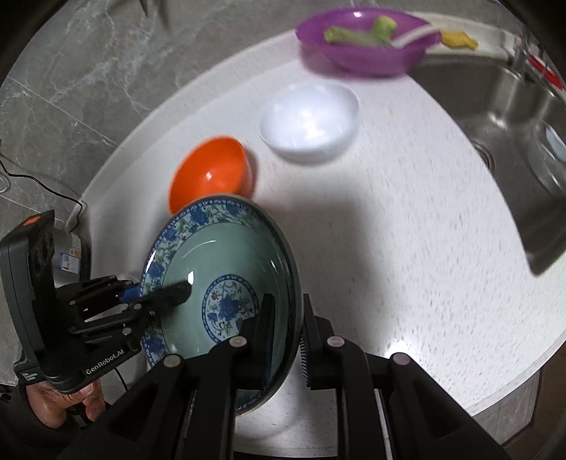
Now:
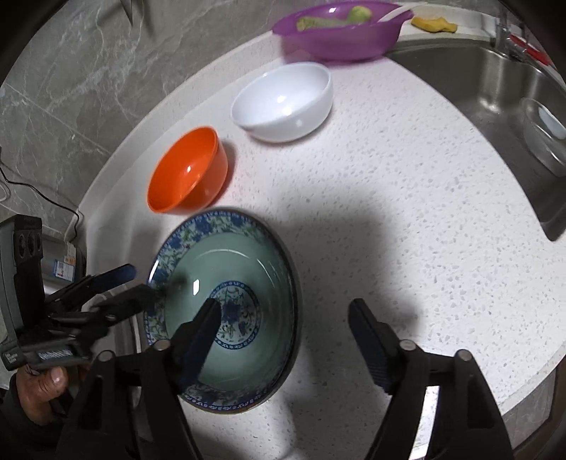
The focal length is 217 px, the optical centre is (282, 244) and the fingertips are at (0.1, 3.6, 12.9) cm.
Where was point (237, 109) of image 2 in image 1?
[265, 128]
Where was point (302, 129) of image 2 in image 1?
[328, 154]
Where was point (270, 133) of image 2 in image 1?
[295, 154]
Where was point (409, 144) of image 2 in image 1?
[423, 177]
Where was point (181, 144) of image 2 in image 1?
[202, 151]
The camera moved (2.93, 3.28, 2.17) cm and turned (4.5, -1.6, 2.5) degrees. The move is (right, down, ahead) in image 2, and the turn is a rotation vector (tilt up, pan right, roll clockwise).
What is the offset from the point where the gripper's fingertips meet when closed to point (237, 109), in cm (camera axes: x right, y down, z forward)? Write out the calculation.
Same point in image 1: (265, 128)
Lens distortion: too large to triangulate
Estimated depth ≈ 20.6 cm
Right of the camera ≈ -5.1 cm
Down from the camera ≈ -15.1 cm
From the fingertips = (right, down, depth) − fingertips = (-5.1, -15.1, 20.6) − (0.1, 3.6, 12.9) = (-5.2, -18.7, 7.7) cm
Between the fingers? no
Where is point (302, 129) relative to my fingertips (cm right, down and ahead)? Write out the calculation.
Same point in image 1: (328, 154)
Lens distortion: too large to triangulate
Estimated depth ≈ 18.8 cm
Right of the camera ≈ 1.9 cm
Down from the camera ≈ -11.1 cm
From the fingertips = (right, down, depth) − fingertips = (1.9, -11.1, 18.8) − (0.1, 3.6, 12.9) = (1.8, -14.7, 5.9) cm
Between the fingers? no
